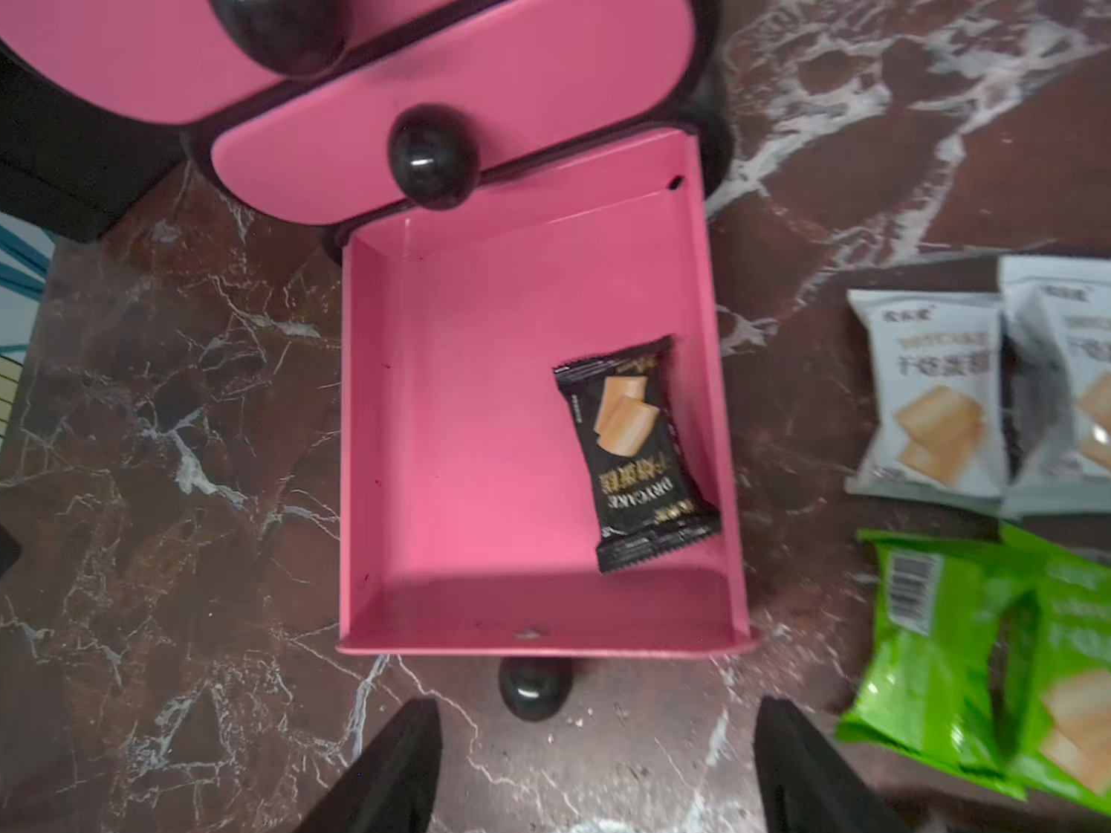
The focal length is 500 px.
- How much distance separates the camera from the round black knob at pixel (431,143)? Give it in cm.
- about 16.1 centimeters
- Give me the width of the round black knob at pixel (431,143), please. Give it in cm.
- about 2.9 centimeters
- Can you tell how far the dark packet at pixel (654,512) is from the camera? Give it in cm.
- about 19.5 centimeters
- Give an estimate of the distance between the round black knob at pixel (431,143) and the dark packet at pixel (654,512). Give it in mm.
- about 142 millimeters
